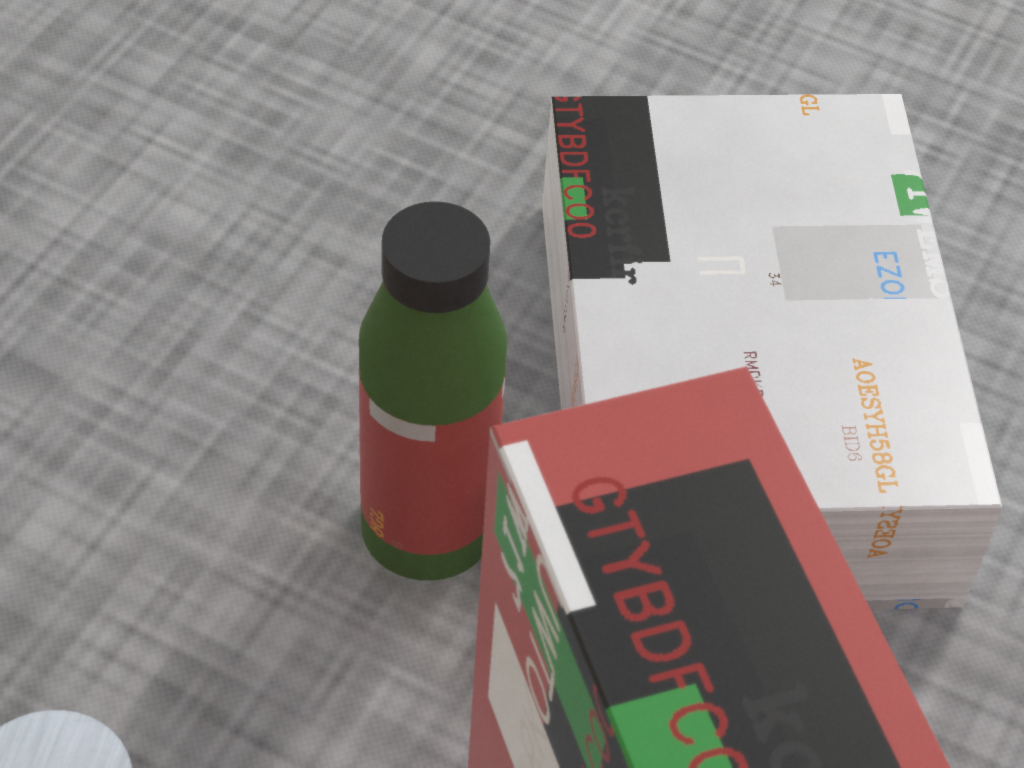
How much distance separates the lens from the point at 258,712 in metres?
0.655

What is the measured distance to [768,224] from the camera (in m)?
0.713

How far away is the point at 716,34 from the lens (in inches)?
33.61

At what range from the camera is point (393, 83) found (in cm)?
82.8

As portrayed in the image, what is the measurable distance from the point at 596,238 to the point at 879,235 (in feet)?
0.309

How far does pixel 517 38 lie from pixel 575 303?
19.4 cm

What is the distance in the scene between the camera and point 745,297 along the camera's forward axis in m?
0.693

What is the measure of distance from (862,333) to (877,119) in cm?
9.8

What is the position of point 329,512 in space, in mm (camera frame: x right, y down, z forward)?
(-59, 42, 702)

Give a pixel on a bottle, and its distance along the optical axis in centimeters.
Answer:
(429,393), 61.2 centimeters

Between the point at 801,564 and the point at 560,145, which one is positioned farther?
the point at 560,145

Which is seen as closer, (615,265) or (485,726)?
(485,726)

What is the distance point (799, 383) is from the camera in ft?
2.204

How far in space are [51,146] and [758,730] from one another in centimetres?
46.6

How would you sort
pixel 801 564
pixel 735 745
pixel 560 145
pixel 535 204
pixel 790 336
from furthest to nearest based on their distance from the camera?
pixel 535 204 > pixel 560 145 > pixel 790 336 > pixel 801 564 > pixel 735 745

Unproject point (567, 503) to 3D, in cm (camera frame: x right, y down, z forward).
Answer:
(1.2, 2.5, 44.8)

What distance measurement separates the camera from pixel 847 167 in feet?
2.399

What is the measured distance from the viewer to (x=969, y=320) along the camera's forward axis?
76.7 cm
